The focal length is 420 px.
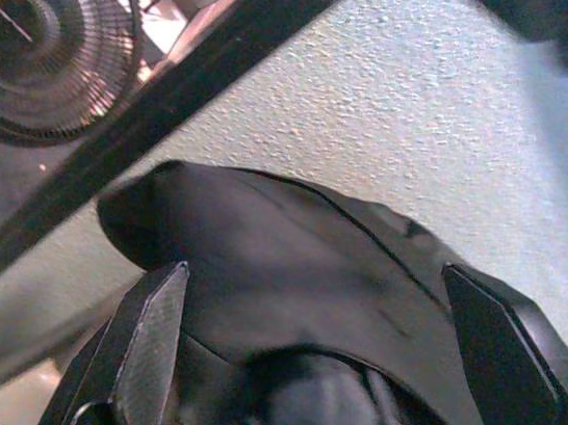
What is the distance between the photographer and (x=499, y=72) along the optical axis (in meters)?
0.355

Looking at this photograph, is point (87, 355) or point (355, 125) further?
point (355, 125)

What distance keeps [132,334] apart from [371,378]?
0.100 m

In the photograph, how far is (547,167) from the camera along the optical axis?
0.402m

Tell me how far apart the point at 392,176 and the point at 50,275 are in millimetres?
378

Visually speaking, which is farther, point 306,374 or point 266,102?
point 266,102

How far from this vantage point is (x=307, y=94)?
0.364m

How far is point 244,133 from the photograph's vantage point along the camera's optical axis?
378mm

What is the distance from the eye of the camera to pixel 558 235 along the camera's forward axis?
0.441 m

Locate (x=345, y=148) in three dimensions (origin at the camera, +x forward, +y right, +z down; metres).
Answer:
(0.389, 0.056, -0.059)

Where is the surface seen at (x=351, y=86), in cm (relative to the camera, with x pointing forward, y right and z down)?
(36.1, 5.7, -10.7)

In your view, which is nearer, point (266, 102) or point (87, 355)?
point (87, 355)

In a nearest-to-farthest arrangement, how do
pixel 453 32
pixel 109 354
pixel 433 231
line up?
1. pixel 109 354
2. pixel 453 32
3. pixel 433 231

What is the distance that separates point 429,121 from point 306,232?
207 millimetres

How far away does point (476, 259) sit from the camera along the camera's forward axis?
457 millimetres

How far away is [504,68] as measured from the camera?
13.91 inches

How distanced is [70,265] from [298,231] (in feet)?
1.046

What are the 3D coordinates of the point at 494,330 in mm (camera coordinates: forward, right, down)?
(87, 43, 24)

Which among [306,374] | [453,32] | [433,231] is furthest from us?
[433,231]

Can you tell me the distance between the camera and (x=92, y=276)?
1.451 feet

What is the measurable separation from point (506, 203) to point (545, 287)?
0.427ft

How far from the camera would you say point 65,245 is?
428 millimetres
